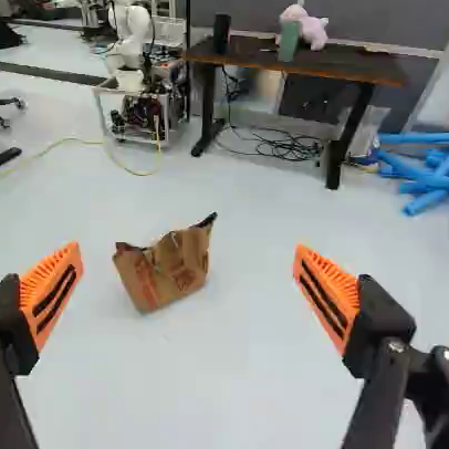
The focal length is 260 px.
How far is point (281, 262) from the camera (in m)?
1.15
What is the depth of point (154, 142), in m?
1.75
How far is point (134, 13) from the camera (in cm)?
141.0
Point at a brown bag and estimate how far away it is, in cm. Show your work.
Position in the image: (164, 264)
Edge pixels: (121, 281), (208, 254)
Apparent span = sqrt((208 - 121)**2 + (281 - 254)**2) = 91 px
Physical span ~ 32.2 cm
Distance = focal length * physical span / apparent span = 260 * 32.2 / 91 = 92.0 cm
